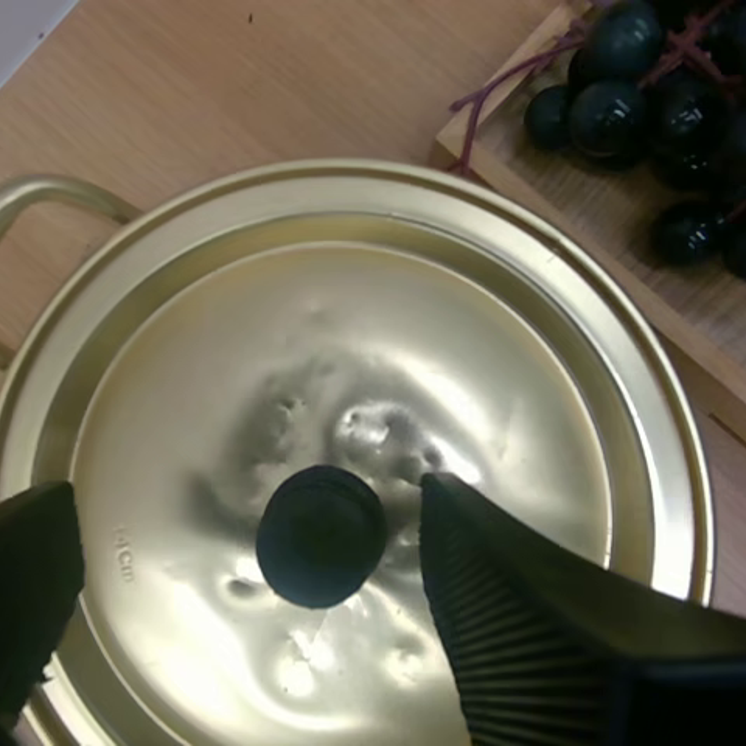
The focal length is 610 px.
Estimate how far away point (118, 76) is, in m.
0.23
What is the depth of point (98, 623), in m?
0.15
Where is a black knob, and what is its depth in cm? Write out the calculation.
Position in the image: (320, 535)
Edge pixels: (289, 600), (352, 475)
Size in pixels = sqrt((352 - 289)^2 + (600 - 475)^2) = 140 px
Actual size: about 2.8 cm
Distance from the camera = focal length * actual size / size in pixels = 610 * 2.8 / 140 = 12.2 cm
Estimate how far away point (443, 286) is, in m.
0.14
